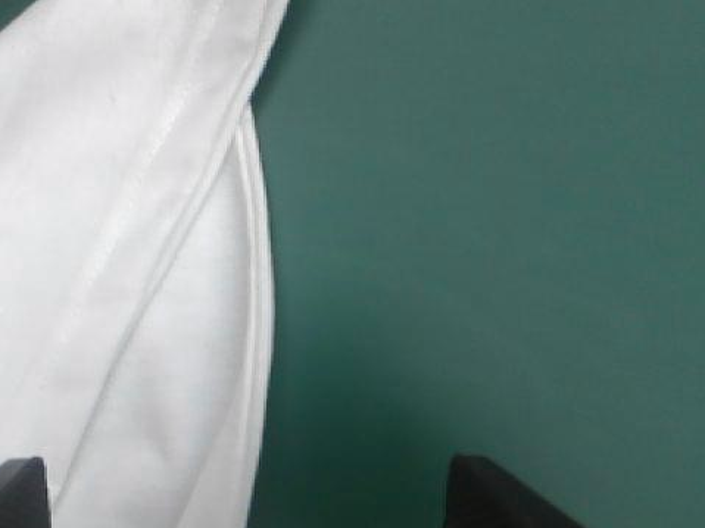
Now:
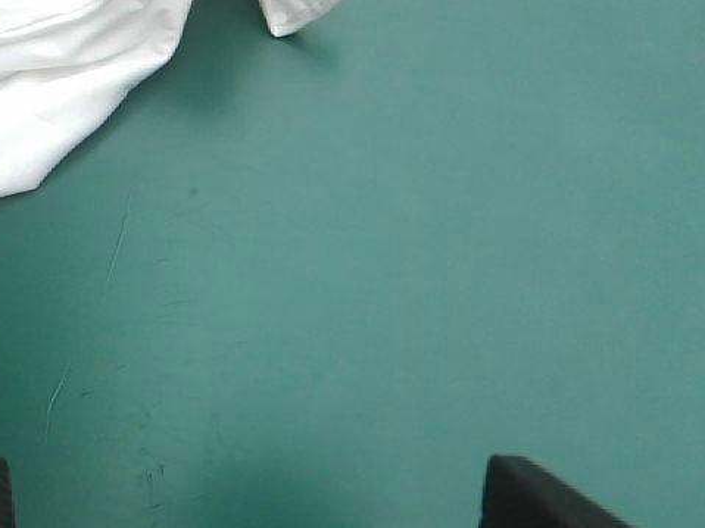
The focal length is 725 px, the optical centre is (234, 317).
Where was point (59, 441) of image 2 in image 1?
out of view
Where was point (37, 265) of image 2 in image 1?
out of view
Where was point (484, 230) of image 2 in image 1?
out of view
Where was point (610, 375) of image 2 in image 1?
out of view
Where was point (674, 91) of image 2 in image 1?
out of view
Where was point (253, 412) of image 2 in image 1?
out of view
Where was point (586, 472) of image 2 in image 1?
out of view
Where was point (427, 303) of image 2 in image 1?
out of view
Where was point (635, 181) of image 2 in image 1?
out of view
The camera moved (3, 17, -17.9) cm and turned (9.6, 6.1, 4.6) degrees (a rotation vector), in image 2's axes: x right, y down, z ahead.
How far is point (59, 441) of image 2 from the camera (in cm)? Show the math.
Same point in image 1: out of view, so can't triangulate
Depth by eye ≈ 32.2 cm
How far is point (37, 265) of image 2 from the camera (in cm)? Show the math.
Same point in image 1: out of view, so can't triangulate
Depth by eye ≈ 34.0 cm
